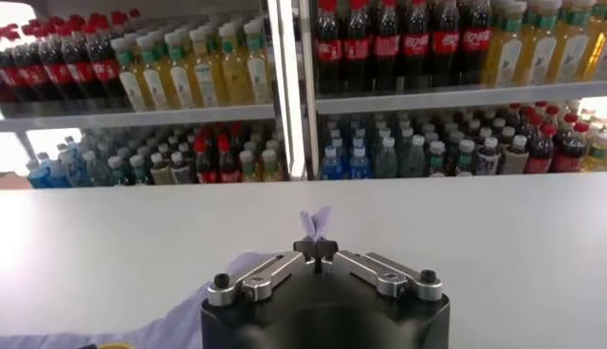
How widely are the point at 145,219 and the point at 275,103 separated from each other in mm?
486

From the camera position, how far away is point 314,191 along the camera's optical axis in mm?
330

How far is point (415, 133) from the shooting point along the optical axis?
3.278 ft

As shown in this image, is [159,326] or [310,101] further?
[310,101]

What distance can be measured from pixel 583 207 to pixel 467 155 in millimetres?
627

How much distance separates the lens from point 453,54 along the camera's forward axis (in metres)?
0.771

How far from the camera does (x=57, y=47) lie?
836 millimetres

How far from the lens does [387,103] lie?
0.807 metres

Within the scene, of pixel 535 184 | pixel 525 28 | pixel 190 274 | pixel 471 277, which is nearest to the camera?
pixel 471 277

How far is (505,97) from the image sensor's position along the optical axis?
77.2cm

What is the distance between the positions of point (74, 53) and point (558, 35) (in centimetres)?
122.0

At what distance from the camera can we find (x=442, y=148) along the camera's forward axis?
33.74 inches

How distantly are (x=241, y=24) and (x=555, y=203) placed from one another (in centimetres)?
82.1

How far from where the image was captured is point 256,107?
2.746 feet

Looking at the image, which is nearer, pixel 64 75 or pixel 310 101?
pixel 310 101

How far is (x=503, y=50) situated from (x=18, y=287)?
944 mm

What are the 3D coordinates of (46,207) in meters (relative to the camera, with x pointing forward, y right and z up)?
(0.343, -0.290, -0.035)

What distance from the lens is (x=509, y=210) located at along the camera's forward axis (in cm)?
28.0

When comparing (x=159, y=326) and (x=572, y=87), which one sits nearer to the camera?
(x=159, y=326)

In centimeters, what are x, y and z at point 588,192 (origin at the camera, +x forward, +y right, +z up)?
(29.4, 26.9, -1.5)

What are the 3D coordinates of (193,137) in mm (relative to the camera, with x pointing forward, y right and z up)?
(1069, -392, 130)

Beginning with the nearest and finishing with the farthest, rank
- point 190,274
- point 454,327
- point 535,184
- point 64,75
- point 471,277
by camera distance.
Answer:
point 454,327 < point 471,277 < point 190,274 < point 535,184 < point 64,75

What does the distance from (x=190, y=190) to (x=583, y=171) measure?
102.4 centimetres
